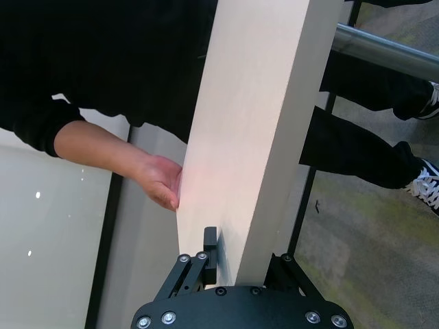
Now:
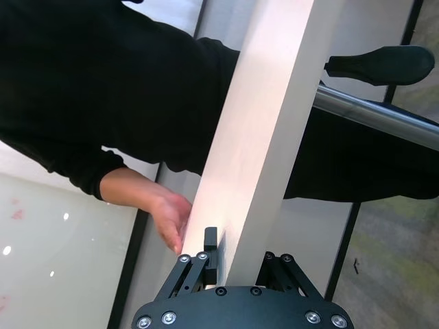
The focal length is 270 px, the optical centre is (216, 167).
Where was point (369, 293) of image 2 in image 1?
[328, 226]
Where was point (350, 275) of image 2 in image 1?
[312, 215]
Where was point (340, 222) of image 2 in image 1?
[303, 170]
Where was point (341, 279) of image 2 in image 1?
[305, 220]
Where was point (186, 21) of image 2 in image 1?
out of view
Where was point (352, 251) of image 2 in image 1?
[314, 194]
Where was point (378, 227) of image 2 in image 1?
hidden
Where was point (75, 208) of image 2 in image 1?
[49, 176]
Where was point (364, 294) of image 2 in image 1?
[324, 228]
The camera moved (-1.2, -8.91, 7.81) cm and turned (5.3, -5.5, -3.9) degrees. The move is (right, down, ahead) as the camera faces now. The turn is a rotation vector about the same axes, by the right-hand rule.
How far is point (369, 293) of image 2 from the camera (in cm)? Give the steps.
Match in image 1: (328, 226)
Lens distortion: small
Corrected for the turn = (328, 226) rotated by (-5.3, 5.5, 3.9) degrees = (358, 265)
Shift in y = 265 − 293 = -28 px
Pixels from centre = 265 − 167 = 98 px
Depth = (focal length × move down − pixels from centre × move ahead) ÷ shift = (270 × (-8.91) − 98 × 7.81) ÷ (-28) = (-2405.7 − 765.38) ÷ (-28) = -3171.08 ÷ (-28) = 113.3 cm
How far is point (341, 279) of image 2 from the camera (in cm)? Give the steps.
Match in image 1: (305, 220)
Lens distortion: small
Corrected for the turn = (305, 220) rotated by (-5.3, 5.5, 3.9) degrees = (332, 256)
Shift in y = 256 − 279 = -23 px
Pixels from centre = 256 − 167 = 89 px
Depth = (focal length × move down − pixels from centre × move ahead) ÷ shift = (270 × (-8.91) − 89 × 7.81) ÷ (-23) = (-2405.7 − 695.09) ÷ (-23) = -3100.79 ÷ (-23) = 134.8 cm
